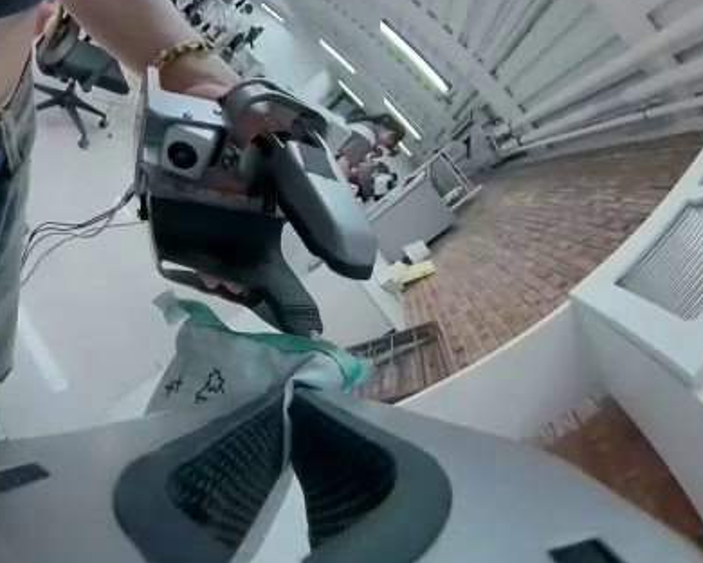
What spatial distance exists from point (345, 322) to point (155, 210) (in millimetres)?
1411

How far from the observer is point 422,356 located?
49.54 inches

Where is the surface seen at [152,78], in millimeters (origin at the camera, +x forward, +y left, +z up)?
(104, 110, 118)

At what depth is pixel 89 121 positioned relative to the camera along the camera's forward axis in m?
1.10

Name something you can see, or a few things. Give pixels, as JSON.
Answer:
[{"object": "zipper pouch", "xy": [226, 358]}]

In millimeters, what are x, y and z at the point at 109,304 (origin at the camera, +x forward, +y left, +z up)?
(854, 996, -118)

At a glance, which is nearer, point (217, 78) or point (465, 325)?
point (217, 78)

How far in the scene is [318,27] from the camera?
11.234ft

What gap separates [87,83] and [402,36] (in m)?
3.47

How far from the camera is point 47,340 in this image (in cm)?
57.4

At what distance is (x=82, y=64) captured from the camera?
70.0cm

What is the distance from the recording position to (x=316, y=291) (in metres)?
1.49

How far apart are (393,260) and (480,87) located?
2247 millimetres

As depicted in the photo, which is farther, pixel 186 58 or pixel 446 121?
pixel 446 121

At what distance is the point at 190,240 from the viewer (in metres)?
0.14

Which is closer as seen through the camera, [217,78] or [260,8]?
[217,78]

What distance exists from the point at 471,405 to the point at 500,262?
1157mm

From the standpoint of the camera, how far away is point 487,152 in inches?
133.45
